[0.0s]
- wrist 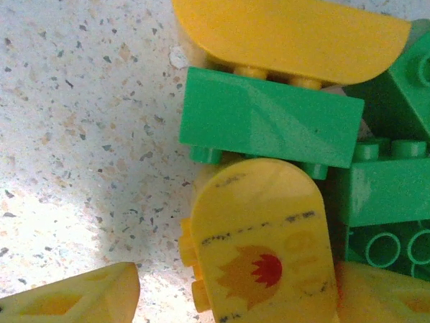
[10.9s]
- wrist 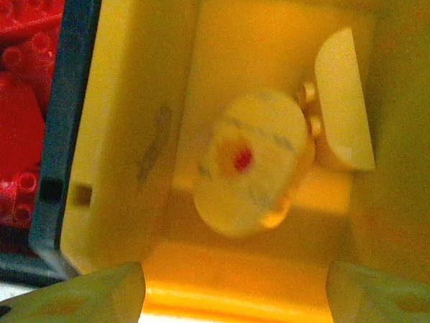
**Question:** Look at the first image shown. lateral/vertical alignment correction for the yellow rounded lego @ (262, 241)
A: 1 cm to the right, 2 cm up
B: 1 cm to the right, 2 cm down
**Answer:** A

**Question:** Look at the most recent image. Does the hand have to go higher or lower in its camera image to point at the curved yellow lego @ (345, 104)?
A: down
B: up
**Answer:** B

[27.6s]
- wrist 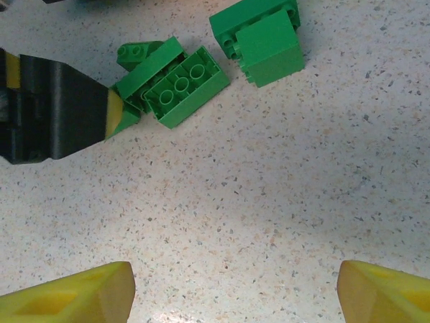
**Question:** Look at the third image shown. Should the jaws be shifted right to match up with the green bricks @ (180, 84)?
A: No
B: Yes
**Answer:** A

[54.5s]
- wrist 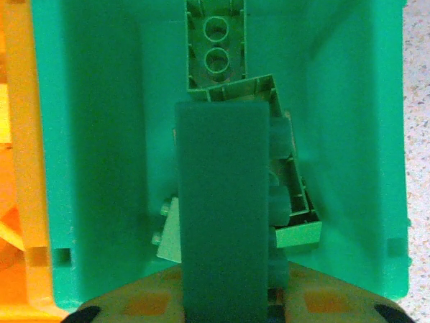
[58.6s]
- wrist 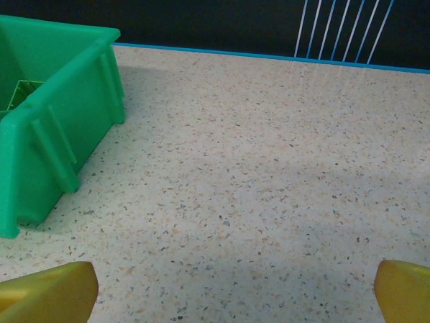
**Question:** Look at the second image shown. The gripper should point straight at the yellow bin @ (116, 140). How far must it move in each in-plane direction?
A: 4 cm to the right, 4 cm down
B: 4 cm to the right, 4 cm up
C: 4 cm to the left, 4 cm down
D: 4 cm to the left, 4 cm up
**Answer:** D

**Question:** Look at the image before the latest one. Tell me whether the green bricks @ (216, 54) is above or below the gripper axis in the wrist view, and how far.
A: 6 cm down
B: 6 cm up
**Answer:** B

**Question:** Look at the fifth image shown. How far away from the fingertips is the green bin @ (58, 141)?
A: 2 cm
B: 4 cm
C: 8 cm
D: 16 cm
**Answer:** D

